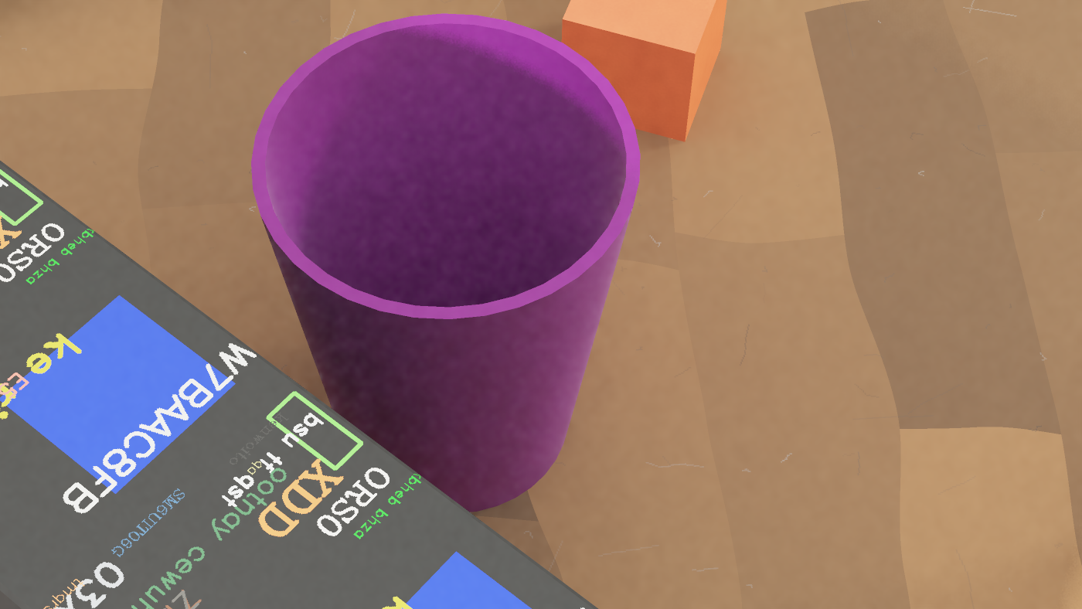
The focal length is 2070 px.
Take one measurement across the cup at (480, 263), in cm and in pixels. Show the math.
True size: about 8.0 cm
Endpoints: (255, 198), (605, 300)
Size in the image = sqrt((605 - 255)^2 + (300 - 198)^2) = 365 px
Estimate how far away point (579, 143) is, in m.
0.478
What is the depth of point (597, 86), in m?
0.461
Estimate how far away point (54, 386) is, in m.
0.328
